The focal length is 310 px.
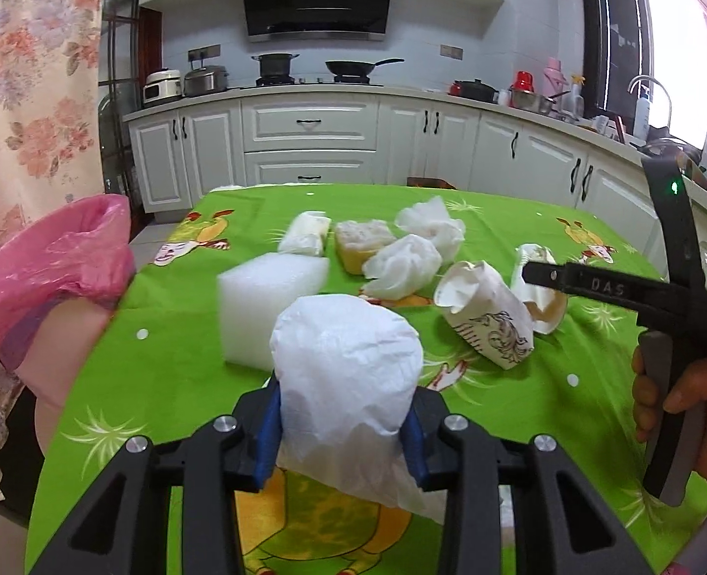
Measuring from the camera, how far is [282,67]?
4.660 ft

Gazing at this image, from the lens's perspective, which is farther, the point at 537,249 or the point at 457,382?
the point at 537,249

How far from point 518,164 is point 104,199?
4.786ft

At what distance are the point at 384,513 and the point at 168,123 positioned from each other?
76.20 inches

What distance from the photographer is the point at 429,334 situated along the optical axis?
0.225 metres

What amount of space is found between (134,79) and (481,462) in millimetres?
2562

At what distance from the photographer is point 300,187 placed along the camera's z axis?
18.38 inches

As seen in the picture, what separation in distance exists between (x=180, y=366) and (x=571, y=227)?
596 millimetres

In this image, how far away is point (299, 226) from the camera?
0.307m

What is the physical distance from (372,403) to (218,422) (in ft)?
0.153

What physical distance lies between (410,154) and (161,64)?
1.967 m

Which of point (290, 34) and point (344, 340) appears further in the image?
point (290, 34)

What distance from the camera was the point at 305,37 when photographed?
151.7 centimetres

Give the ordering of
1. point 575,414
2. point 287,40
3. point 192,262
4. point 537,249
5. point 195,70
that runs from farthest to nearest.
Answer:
point 287,40
point 195,70
point 192,262
point 537,249
point 575,414

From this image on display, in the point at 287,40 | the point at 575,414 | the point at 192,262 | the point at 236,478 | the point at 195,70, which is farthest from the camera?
the point at 287,40

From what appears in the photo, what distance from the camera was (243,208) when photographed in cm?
40.1

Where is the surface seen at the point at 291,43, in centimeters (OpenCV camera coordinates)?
(-39.2, -164.7, 153.8)

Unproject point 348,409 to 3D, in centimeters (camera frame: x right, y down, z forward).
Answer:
(-0.1, 3.8, 9.0)

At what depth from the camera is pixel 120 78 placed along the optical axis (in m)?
1.219

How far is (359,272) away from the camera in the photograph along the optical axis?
0.906ft

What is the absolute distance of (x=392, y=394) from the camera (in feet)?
0.301

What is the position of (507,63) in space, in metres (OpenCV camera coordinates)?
(0.985, -1.409, 1.350)
